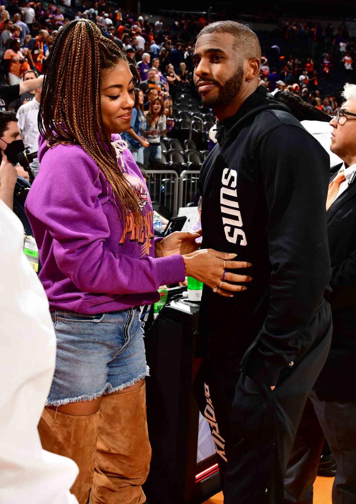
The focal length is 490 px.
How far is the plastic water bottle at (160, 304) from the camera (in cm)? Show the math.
Edge pixels: (164, 286), (155, 318)
Real span ≈ 15.8 cm
Span in the image = √((164 - 155)² + (318 - 286)²) = 33 px
Distance from the camera = focal length × real span / span in the image = 490 × 15.8 / 33 = 234.6 cm
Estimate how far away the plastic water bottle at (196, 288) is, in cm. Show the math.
Edge pixels: (194, 278), (194, 302)
Real span ≈ 10.4 cm
Span in the image = 302 - 278 = 24 px
Distance from the camera = focal length × real span / span in the image = 490 × 10.4 / 24 = 212.3 cm
